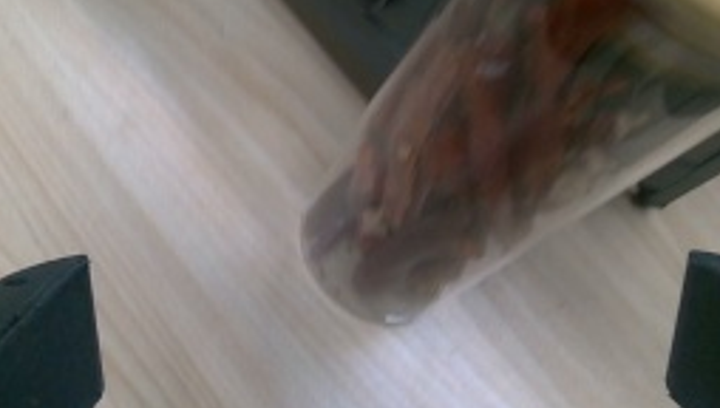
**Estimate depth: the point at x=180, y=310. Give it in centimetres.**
19.8

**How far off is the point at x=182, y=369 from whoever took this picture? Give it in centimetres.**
19.0

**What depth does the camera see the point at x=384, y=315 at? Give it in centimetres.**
21.5

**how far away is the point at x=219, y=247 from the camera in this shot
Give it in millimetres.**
212

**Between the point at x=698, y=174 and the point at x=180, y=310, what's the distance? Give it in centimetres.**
21.7

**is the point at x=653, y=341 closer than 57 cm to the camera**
yes

